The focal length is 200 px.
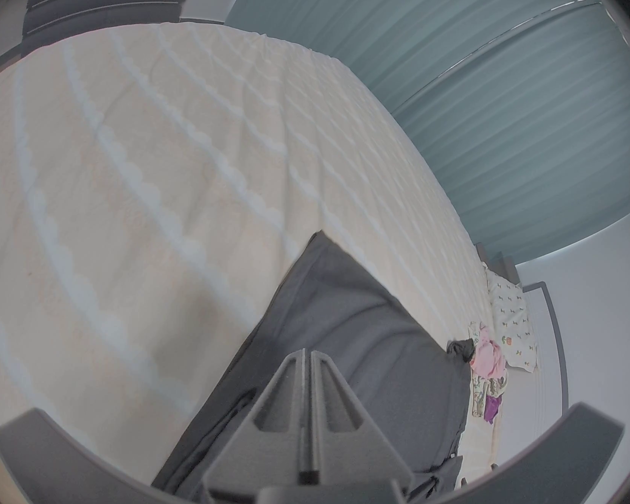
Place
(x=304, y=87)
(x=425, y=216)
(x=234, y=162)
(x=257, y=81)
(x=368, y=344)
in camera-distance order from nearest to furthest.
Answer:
(x=234, y=162) → (x=368, y=344) → (x=257, y=81) → (x=304, y=87) → (x=425, y=216)

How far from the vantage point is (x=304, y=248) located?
20.1 centimetres

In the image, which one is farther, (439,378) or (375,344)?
(439,378)

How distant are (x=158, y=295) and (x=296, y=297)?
0.108 meters

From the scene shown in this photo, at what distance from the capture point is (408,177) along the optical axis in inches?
21.74

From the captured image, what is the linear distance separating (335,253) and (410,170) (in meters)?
0.591

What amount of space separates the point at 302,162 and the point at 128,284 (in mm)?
232

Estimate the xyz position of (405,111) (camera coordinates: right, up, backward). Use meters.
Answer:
(0.613, 0.936, -1.086)

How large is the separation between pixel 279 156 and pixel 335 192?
92 mm

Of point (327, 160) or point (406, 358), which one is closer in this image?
point (406, 358)

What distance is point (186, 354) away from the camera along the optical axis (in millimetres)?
106

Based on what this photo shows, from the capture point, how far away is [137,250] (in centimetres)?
10.6

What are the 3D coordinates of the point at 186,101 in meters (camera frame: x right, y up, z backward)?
(-0.148, 0.177, -0.168)

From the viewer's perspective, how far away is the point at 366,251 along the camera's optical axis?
27.0cm

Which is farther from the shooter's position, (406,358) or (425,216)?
(425,216)

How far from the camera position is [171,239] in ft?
0.406

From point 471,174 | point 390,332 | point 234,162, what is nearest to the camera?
point 234,162

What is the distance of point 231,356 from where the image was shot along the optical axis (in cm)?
12.4

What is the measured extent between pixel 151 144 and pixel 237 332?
0.180 metres

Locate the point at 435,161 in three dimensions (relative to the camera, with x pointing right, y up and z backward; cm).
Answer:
(86.4, 64.9, -121.1)

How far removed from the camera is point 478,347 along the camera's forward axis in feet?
1.564

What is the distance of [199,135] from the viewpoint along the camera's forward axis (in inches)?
6.48

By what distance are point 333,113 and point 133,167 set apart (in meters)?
0.416
